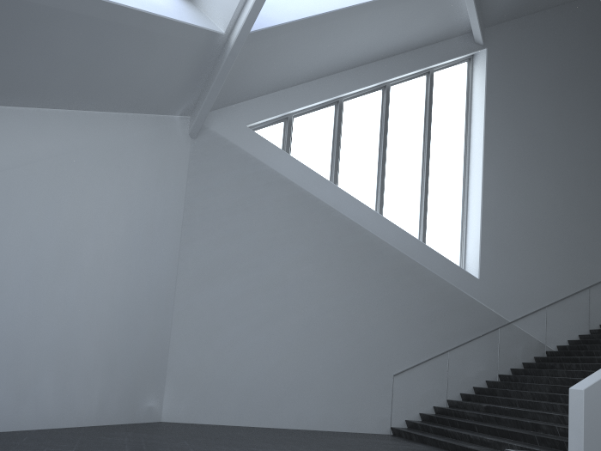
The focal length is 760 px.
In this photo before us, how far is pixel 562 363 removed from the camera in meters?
17.1

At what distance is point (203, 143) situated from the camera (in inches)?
604

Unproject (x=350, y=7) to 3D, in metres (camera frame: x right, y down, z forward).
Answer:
(1.00, -4.36, 15.36)

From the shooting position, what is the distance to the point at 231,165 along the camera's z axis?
51.2ft

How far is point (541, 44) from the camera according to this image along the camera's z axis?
67.5 feet

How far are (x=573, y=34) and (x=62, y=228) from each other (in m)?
15.7

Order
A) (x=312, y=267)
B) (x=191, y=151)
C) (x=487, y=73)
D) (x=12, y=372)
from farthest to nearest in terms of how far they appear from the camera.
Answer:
(x=487, y=73), (x=312, y=267), (x=191, y=151), (x=12, y=372)

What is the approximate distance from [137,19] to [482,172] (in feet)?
34.6

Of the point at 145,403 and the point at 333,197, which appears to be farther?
the point at 333,197

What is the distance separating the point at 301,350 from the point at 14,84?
8314 millimetres

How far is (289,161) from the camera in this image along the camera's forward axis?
16301 millimetres

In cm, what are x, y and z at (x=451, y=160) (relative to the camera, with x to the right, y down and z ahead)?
(374, -163, 1932)

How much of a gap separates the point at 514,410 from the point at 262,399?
4.83 meters

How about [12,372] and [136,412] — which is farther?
[136,412]

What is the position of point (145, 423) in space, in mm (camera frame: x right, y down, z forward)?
(-2796, 3565, 13569)

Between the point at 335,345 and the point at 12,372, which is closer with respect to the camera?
the point at 12,372

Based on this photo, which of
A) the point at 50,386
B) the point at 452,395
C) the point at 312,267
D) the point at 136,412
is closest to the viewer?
the point at 50,386

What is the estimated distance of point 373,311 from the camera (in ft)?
55.3

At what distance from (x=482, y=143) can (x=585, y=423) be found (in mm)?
10024

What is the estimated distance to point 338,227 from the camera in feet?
54.8

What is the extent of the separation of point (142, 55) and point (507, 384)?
10762mm

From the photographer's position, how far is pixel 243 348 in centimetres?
1521

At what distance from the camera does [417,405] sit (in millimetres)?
17129
